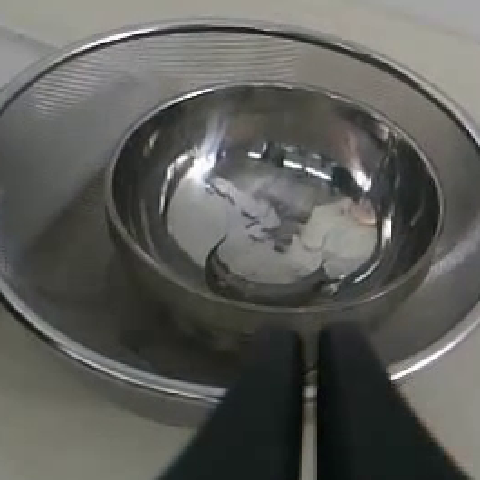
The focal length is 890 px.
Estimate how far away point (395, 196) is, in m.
0.41
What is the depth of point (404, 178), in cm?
41.3
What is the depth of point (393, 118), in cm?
43.3
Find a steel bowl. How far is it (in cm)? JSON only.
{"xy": [274, 203], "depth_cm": 41.8}
